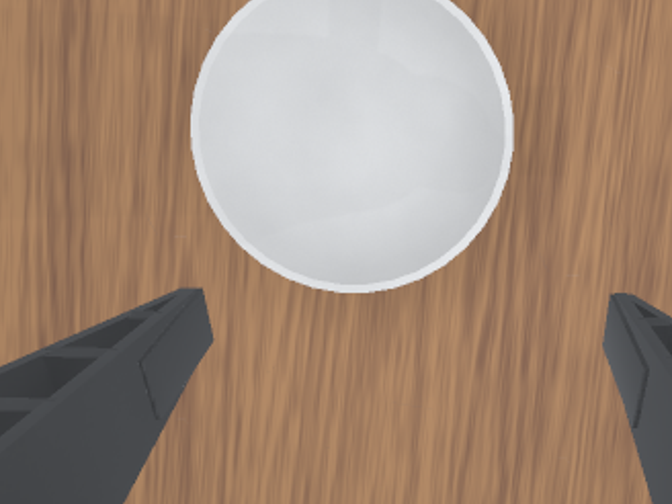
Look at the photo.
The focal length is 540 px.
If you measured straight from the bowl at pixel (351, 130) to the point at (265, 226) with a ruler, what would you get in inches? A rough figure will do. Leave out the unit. 2
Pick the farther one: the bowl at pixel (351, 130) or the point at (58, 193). point at (58, 193)
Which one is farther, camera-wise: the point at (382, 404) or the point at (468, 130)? point at (382, 404)
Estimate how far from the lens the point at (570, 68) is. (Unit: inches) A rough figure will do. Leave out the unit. 8
